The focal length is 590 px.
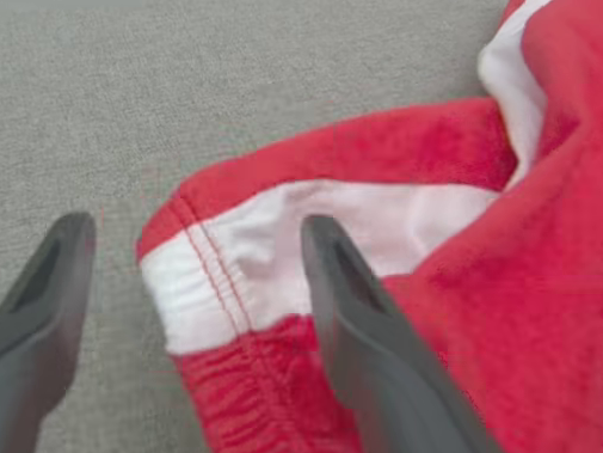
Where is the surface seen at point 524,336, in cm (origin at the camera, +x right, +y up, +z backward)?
(4.6, -2.3, -13.2)

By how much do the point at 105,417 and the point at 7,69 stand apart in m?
0.181

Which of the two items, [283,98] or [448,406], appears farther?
[283,98]

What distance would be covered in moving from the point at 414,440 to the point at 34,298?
0.176 feet

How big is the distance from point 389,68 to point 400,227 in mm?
146

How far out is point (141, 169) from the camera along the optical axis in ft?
0.700

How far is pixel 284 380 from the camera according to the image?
11.5 cm

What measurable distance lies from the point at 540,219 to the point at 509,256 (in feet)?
0.042

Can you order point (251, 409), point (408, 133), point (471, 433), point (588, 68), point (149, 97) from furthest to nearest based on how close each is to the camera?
point (149, 97) > point (588, 68) > point (408, 133) > point (251, 409) > point (471, 433)

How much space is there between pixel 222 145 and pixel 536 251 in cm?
12.5

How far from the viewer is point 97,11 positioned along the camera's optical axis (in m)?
0.300

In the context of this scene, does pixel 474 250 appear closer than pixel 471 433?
No

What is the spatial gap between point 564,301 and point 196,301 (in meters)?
0.079

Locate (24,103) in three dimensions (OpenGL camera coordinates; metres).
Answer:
(-0.119, 0.053, -0.237)

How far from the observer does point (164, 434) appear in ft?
0.505

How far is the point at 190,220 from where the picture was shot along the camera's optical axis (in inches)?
4.94

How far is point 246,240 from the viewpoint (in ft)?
0.407

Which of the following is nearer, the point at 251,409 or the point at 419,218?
the point at 251,409

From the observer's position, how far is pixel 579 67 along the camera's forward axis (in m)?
0.175

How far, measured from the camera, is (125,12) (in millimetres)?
301

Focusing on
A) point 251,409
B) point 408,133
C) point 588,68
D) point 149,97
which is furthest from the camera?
point 149,97

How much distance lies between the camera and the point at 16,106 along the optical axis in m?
0.234

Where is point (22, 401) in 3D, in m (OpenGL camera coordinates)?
(-0.034, -0.022, -0.069)
